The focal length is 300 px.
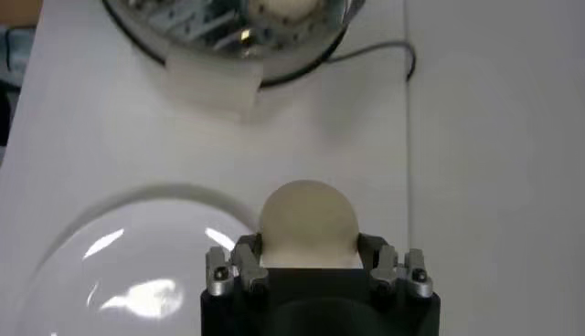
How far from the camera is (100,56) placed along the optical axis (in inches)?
17.49

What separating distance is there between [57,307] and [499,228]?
538 millimetres

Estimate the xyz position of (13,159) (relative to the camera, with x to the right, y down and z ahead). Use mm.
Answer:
(-370, -16, 394)

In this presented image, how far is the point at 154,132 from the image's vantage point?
17.40 inches

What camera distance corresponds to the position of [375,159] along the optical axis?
1.705 feet

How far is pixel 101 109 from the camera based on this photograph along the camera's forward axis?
431mm

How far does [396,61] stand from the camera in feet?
1.862

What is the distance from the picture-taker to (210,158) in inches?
17.91

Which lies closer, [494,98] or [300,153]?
[494,98]

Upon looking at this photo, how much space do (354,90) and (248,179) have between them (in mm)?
245

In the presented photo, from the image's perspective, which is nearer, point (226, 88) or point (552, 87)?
point (226, 88)

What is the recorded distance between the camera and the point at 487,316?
0.355 m

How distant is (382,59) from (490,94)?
0.728 ft

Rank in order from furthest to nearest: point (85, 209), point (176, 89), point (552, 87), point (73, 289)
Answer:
point (85, 209) > point (73, 289) > point (552, 87) > point (176, 89)

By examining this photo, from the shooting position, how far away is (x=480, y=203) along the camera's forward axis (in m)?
0.385

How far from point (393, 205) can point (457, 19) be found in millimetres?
308

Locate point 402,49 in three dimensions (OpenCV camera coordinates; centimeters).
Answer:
(20.4, -23.3, 57.7)

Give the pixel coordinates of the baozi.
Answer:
[308, 222]
